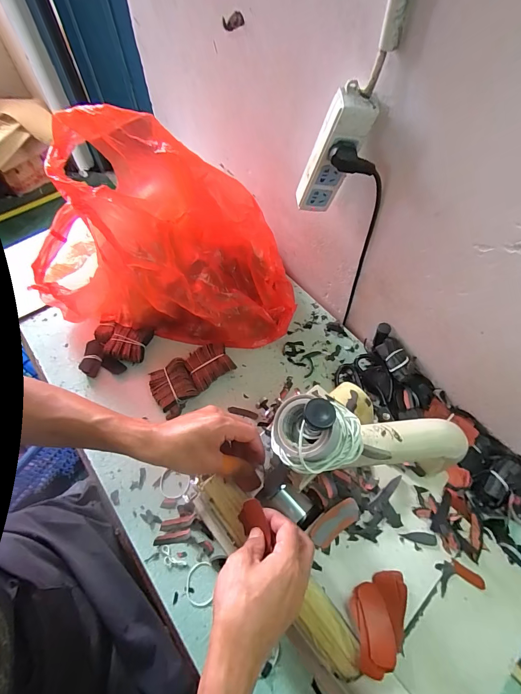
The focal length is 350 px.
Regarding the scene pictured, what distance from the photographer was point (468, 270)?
1.491ft

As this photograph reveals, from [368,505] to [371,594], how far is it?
86mm

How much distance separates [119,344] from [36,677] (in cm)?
45.3

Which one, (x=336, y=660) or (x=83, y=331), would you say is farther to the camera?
(x=83, y=331)

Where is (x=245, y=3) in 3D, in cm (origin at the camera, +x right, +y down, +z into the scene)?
(-2.2, -50.4, 50.6)

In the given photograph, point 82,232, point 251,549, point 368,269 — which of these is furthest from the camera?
point 82,232

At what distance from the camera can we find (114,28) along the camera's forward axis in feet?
4.792

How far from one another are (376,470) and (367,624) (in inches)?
6.20

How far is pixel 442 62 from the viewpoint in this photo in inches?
14.08

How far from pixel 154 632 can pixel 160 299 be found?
496 millimetres

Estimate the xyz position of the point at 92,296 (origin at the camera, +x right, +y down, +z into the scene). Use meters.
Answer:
(-0.283, -0.085, 0.582)

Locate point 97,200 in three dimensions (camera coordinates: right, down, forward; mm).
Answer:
(-238, -214, 505)

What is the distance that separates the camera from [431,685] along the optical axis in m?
0.332

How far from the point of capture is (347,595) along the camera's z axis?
1.210 ft

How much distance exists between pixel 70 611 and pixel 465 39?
749mm

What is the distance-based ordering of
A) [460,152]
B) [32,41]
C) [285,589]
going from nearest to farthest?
[285,589], [460,152], [32,41]

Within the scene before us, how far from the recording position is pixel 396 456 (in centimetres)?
34.9

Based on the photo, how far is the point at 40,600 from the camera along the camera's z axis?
386mm

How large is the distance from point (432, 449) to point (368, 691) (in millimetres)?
240

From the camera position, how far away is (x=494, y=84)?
33.6 centimetres

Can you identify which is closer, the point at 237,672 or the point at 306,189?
the point at 237,672

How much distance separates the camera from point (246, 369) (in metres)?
0.672

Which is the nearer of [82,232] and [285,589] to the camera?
[285,589]
